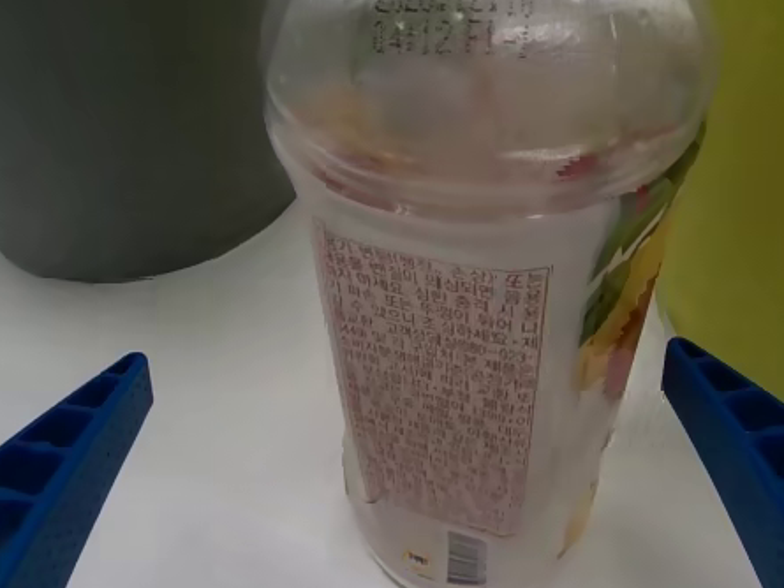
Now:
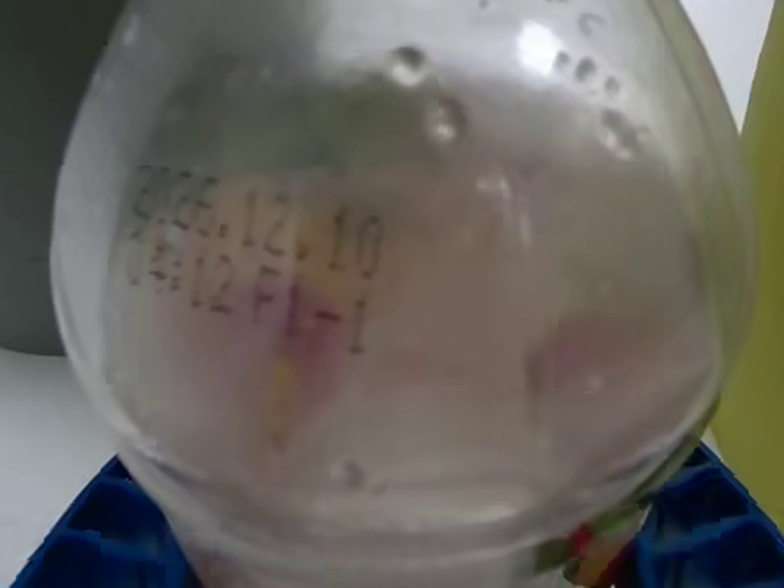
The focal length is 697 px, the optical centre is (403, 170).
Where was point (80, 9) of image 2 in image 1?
out of view
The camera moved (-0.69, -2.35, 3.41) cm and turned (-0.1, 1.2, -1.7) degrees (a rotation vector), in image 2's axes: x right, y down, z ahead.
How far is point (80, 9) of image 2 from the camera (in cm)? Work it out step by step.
Match in image 1: out of view, so can't triangulate
Depth by eye: about 15.1 cm
